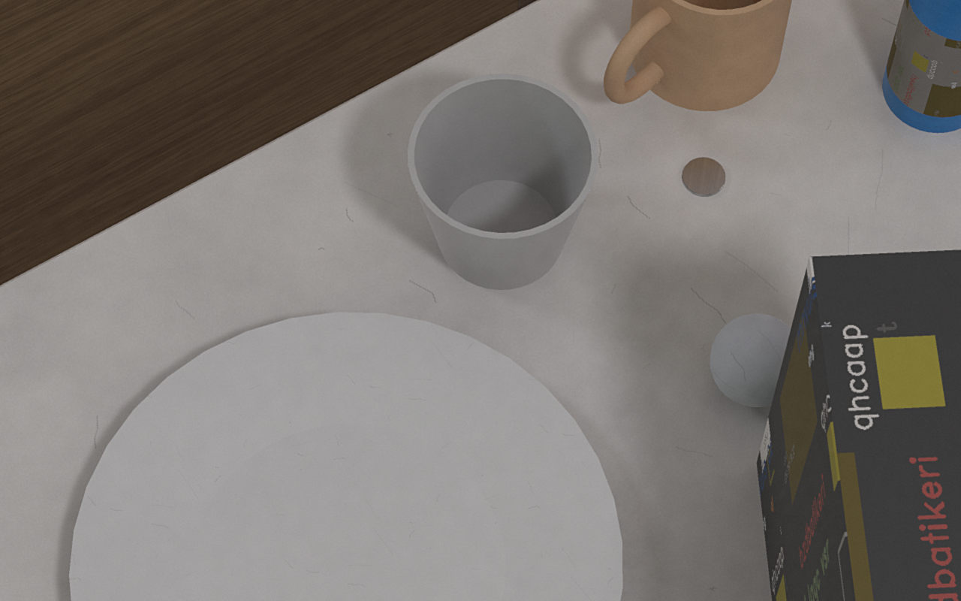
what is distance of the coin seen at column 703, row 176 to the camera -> Roughly 122.3 cm from the viewpoint.
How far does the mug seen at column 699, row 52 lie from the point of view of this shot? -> It's about 119.5 cm away.
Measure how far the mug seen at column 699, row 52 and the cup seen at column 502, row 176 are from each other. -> About 11.1 cm apart.
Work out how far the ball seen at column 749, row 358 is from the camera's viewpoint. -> About 113.6 cm.
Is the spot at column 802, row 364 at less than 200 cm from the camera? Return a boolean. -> true
